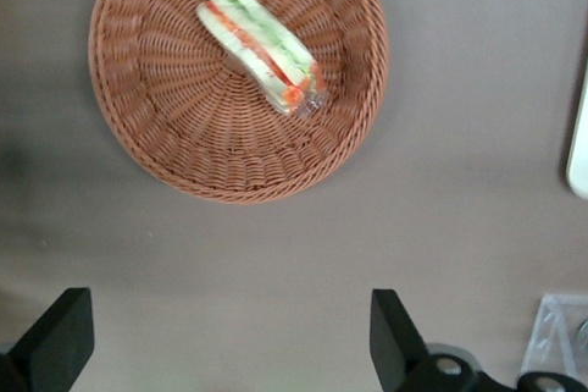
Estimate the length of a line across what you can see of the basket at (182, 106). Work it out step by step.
Physical span ≈ 29.4 cm
Opposite edges: (89, 40), (387, 63)
Span in the image = √((387 − 89)² + (63 − 40)²) = 299 px
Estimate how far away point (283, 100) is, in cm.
40.7
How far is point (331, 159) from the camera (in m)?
0.488
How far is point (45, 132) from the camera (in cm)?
54.3
